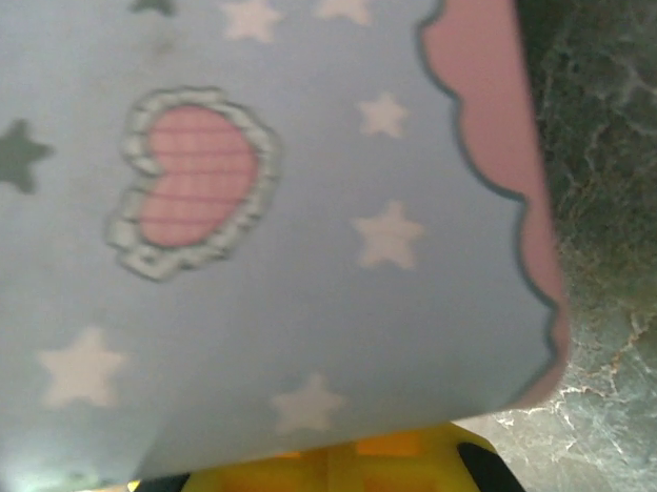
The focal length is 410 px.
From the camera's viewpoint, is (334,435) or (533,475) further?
(533,475)

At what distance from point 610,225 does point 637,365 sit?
28 millimetres

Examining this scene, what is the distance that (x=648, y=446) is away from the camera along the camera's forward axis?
8.3 cm

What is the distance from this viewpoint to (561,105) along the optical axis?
0.071m

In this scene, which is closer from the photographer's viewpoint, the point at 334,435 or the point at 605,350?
the point at 334,435

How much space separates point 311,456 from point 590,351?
6.5 centimetres

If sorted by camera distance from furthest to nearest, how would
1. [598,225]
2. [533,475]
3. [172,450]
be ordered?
[533,475], [598,225], [172,450]

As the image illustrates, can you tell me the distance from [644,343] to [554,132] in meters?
0.041

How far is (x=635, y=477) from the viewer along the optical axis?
9.0cm

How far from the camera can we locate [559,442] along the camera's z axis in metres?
0.113

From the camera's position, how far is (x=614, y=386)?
3.33 inches

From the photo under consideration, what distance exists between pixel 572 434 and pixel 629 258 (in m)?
0.060

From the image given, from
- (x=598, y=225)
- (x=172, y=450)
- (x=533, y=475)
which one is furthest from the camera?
(x=533, y=475)

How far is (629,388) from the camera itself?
0.081 m

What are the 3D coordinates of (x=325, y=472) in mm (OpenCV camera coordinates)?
(0, 33, 59)

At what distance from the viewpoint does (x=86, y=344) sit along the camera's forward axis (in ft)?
0.159

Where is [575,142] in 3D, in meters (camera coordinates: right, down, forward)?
(0.043, -0.018, 0.071)

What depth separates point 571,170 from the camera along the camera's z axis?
0.242 feet

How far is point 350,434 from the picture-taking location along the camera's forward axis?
2.25 inches

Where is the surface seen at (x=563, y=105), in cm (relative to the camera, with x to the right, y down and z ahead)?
(4.1, -2.4, 7.0)

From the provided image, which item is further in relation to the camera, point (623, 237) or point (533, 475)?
point (533, 475)

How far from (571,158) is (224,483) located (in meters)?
0.079
